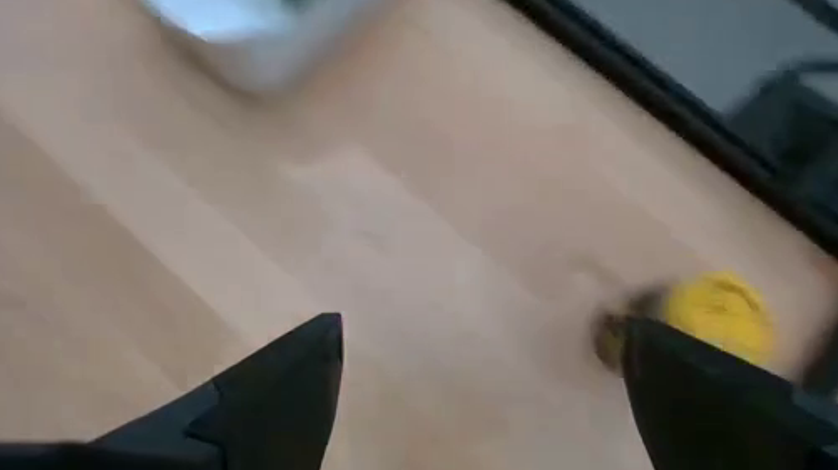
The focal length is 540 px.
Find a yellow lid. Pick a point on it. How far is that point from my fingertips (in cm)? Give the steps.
Where the fingertips would meet: pixel (481, 332), depth ≈ 10.9 cm
Yellow lid: pixel (713, 306), depth ≈ 25.1 cm
Forward = object depth - fingertip depth = 25.1 - 10.9 = 14.2 cm
Right of the fingertips ≈ 12.2 cm
Down from the fingertips ≈ 1.3 cm
Straight-line distance = √(forward² + right² + down²) = √(14.2² + 12.2² + 1.3²) = 18.8 cm
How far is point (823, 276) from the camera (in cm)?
36.5
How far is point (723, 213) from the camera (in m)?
0.37
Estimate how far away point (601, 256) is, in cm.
36.2
